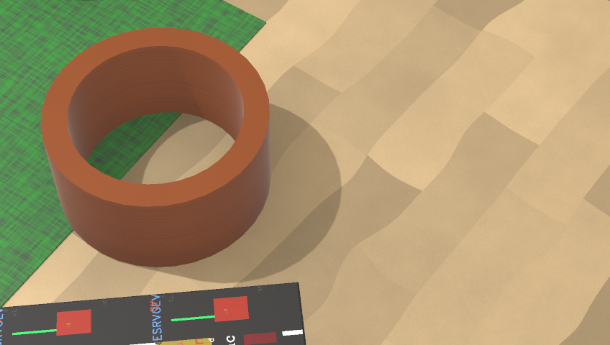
(1) Compute the depth of pixel 135,50 in camera coordinates.
Solution: Estimated at 20.6 in.
(2) Compute the depth of pixel 89,341 in camera coordinates.
Solution: Estimated at 16.8 in.
(3) Compute the depth of pixel 534,152 in camera coordinates.
Solution: Estimated at 21.8 in.
(4) Compute the depth of pixel 133,91 in camera coordinates.
Solution: Estimated at 21.4 in.
(5) Compute the depth of pixel 162,330 in camera coordinates.
Solution: Estimated at 16.9 in.
(6) Compute the depth of pixel 183,236 in camera coordinates.
Solution: Estimated at 19.5 in.
